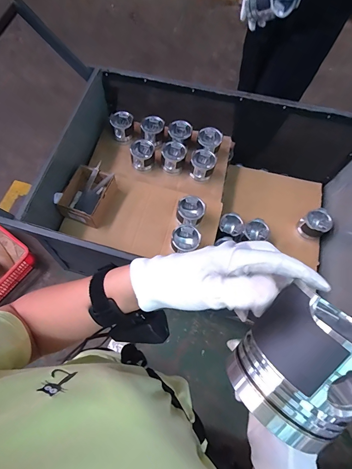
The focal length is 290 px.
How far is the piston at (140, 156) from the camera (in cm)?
116.7
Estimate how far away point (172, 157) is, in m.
1.12
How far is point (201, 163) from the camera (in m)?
1.10
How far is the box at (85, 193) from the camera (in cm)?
108.6
